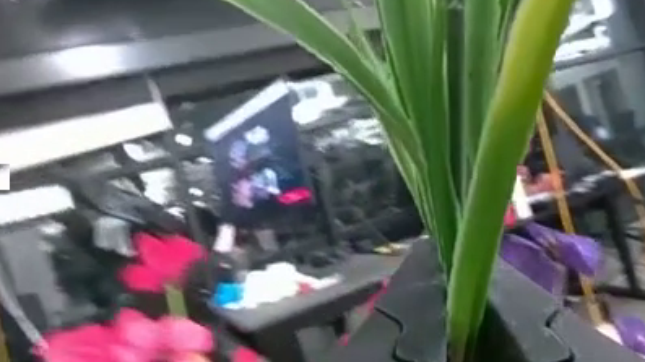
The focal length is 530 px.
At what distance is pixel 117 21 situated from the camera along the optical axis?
346.0 centimetres

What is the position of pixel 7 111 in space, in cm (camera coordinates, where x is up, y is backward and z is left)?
(40.9, -337.5, 180.1)

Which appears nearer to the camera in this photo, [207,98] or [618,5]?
[207,98]

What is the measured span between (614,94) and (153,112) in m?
3.883

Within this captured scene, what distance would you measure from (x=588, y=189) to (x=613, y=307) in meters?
0.794

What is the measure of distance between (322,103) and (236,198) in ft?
7.654

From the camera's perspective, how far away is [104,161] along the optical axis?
353.1 centimetres

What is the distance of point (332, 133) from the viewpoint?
148.95 inches

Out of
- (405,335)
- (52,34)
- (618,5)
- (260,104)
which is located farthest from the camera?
(618,5)

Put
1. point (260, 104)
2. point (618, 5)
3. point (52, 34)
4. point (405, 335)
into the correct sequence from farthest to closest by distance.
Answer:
point (618, 5), point (52, 34), point (260, 104), point (405, 335)

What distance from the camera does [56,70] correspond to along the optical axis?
334.6 cm

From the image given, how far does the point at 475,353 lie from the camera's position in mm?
82

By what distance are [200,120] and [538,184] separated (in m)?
2.213

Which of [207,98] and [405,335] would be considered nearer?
[405,335]

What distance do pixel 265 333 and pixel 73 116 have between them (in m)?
2.774

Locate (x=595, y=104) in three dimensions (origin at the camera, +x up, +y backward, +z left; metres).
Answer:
(0.695, -4.456, -2.474)

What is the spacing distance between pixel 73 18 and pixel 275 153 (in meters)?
2.595

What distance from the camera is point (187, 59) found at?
355.5 cm

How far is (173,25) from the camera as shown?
3.545 metres

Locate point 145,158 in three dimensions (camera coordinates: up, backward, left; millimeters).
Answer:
(148, -3588, 1106)

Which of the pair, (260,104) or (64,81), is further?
(64,81)

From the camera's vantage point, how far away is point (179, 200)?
3.612m

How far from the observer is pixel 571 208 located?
9.109 feet
